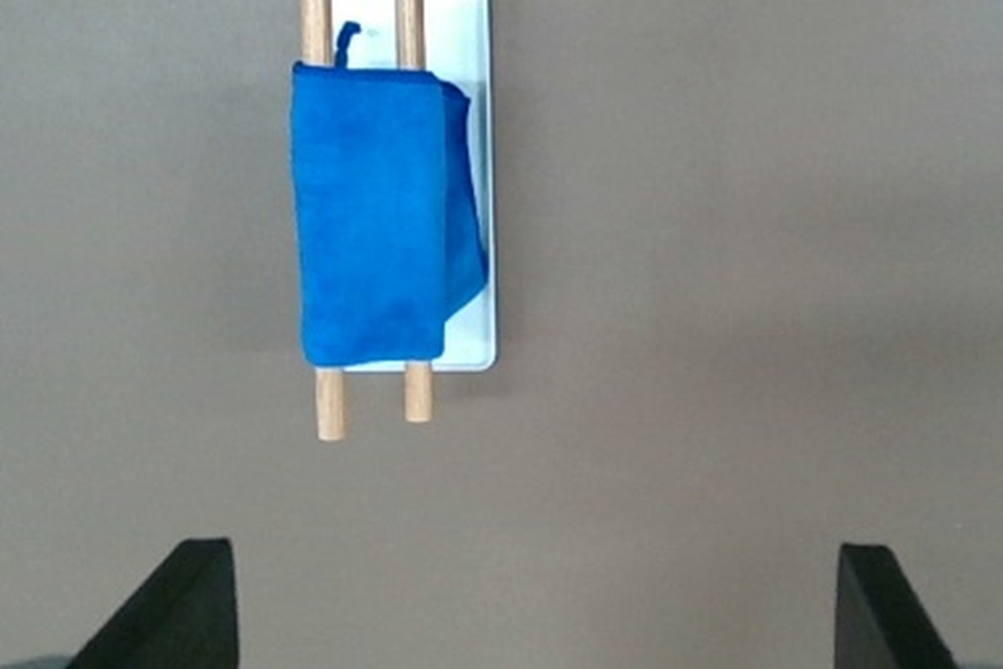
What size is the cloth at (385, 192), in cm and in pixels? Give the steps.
Actual span ≈ 14.7 cm
Endpoints: (377, 69), (398, 358)
Span in the image = √((398 − 377)² + (358 − 69)²) = 290 px
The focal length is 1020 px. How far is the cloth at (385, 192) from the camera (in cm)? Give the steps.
Distance = focal length × actual span ÷ span in the image = 1020 × 14.7 ÷ 290 = 51.7 cm
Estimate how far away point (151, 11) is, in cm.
62.5
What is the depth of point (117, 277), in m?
0.645
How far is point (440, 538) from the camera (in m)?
0.666
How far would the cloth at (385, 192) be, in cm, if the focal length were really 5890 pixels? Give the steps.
Distance = focal length × actual span ÷ span in the image = 5890 × 14.7 ÷ 290 = 298.6 cm
